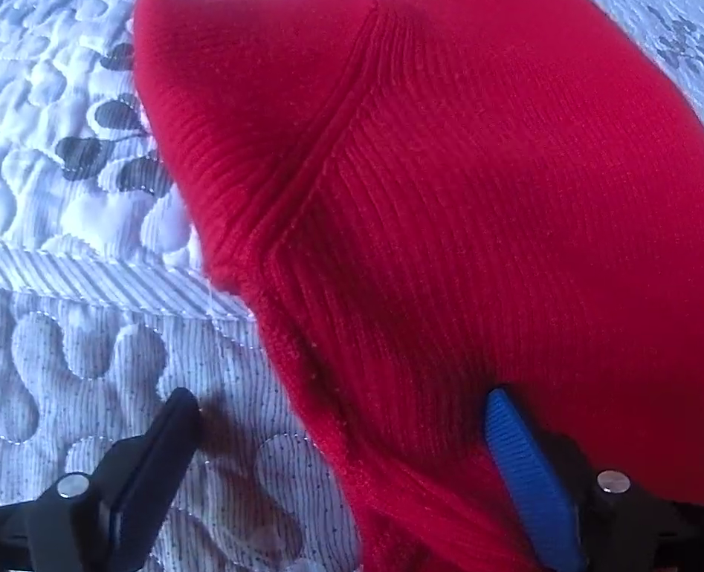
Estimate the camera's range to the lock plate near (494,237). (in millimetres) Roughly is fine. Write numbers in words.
Lock plate not found.
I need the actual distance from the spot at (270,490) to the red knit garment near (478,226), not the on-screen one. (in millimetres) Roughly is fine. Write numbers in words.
Ninety-nine millimetres.
